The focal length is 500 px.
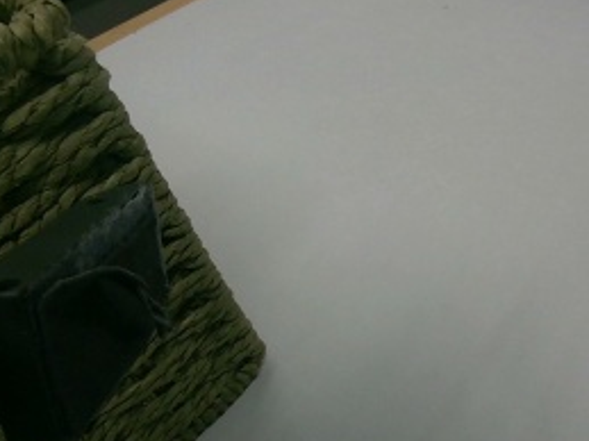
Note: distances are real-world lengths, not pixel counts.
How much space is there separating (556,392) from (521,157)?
10.9 centimetres

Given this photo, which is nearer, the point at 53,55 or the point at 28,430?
the point at 28,430

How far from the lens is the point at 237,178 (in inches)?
9.83

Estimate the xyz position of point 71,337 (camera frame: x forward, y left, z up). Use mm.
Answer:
(71, 30, -16)

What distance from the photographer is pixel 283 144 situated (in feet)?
0.859

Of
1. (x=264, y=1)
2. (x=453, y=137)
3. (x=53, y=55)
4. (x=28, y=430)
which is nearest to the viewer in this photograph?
(x=28, y=430)

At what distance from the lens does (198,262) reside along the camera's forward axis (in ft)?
0.438

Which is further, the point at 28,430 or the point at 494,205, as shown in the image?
the point at 494,205

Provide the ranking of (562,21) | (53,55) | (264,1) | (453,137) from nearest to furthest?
(53,55), (453,137), (562,21), (264,1)

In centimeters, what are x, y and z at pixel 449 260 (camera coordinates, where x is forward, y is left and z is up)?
(17.9, -5.8, -1.5)

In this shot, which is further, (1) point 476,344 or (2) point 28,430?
(1) point 476,344

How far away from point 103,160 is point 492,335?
4.86 inches

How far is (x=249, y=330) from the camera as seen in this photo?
157 millimetres

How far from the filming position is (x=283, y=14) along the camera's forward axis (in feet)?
1.303

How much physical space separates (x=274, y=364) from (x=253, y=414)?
0.018 meters

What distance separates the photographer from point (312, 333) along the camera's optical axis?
17.3 cm

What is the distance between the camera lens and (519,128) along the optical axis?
222mm

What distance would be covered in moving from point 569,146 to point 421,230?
0.080m

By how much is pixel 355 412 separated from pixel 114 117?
106 mm

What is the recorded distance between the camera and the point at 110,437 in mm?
134

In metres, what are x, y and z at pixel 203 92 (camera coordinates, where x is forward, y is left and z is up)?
(0.328, 0.058, 0.083)

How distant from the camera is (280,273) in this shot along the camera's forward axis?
0.197 meters

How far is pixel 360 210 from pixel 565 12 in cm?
20.5
